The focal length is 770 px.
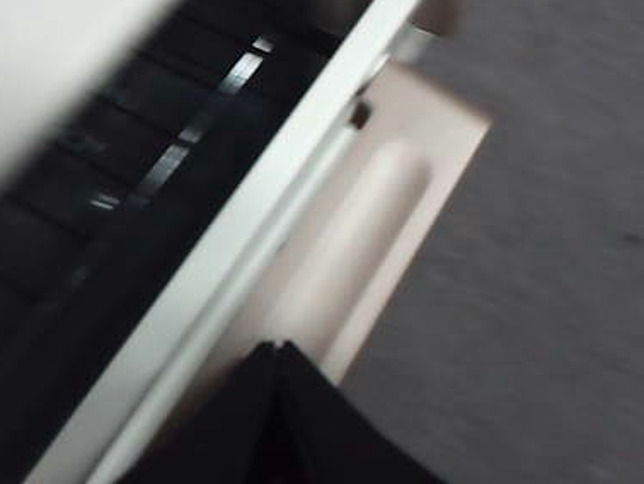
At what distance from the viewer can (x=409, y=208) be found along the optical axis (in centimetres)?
17.3

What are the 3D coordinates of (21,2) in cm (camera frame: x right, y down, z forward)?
(-5.7, -4.6, 14.3)

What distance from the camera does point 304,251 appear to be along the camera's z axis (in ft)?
0.538

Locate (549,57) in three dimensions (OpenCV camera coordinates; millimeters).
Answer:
(115, -94, 396)

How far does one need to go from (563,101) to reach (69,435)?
0.315 m

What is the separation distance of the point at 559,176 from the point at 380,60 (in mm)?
214

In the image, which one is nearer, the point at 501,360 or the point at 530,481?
the point at 530,481

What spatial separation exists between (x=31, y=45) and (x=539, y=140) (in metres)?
0.283

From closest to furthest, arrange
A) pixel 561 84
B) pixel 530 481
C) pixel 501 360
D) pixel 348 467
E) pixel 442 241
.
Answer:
pixel 348 467
pixel 530 481
pixel 501 360
pixel 442 241
pixel 561 84

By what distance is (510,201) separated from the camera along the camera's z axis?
361 mm

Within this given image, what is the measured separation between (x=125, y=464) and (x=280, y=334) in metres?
0.040

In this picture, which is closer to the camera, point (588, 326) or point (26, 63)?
point (26, 63)

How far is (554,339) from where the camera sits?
13.09 inches

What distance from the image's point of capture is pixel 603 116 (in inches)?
14.98

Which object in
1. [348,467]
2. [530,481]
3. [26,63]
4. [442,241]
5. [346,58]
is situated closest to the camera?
[348,467]

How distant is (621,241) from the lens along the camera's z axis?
352 mm

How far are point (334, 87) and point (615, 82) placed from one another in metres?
0.269

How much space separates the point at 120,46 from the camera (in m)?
0.143

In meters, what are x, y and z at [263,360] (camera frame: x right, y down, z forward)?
(-0.009, 0.019, 0.123)

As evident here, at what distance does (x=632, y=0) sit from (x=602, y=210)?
129 millimetres

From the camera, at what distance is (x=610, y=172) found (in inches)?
14.44

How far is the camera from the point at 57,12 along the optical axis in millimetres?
142

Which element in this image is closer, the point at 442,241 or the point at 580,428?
the point at 580,428
